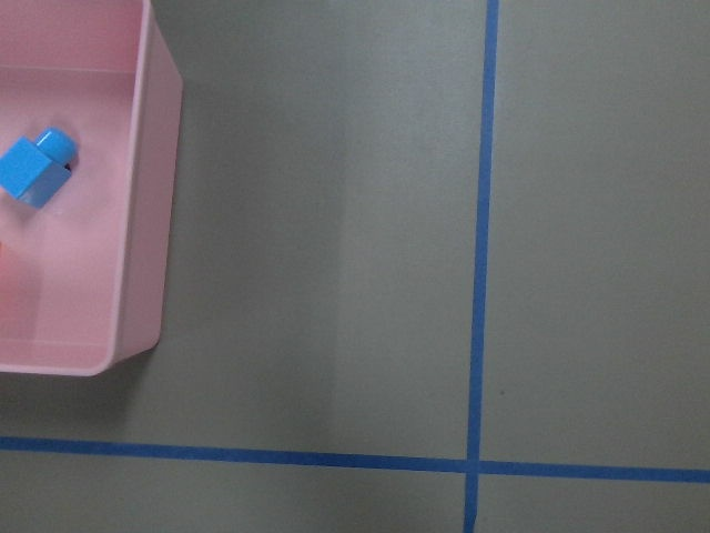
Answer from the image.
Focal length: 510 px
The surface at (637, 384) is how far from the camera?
Roughly 40.3 centimetres.
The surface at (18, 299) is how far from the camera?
Roughly 39.6 centimetres.
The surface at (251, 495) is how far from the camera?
Roughly 38.5 centimetres.
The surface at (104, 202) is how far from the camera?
Roughly 40.6 centimetres.
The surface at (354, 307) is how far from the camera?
Roughly 40.3 centimetres.
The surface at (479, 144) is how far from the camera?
Roughly 42.0 centimetres.
